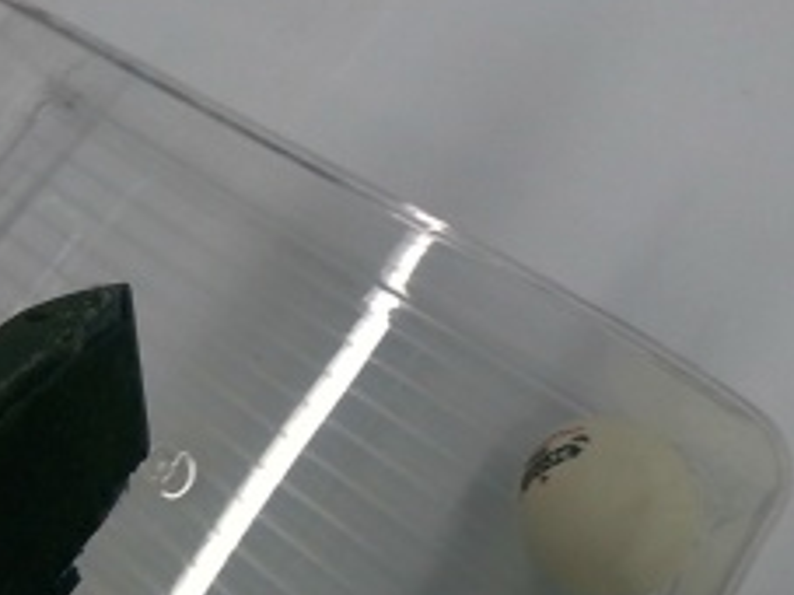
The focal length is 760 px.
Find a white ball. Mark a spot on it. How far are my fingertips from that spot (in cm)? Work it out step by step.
Where the fingertips would meet: at (512, 313), depth ≈ 11.4 cm
White ball: at (606, 509), depth ≈ 15.5 cm
Forward = object depth - fingertip depth = 15.5 - 11.4 = 4.1 cm
Right of the fingertips ≈ 2.3 cm
Down from the fingertips ≈ 4.3 cm
Total distance = √(forward² + right² + down²) = √(4.1² + 2.3² + 4.3²) = 6.4 cm
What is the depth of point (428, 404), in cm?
21.2
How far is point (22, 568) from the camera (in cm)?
6.6
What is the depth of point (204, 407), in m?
0.222
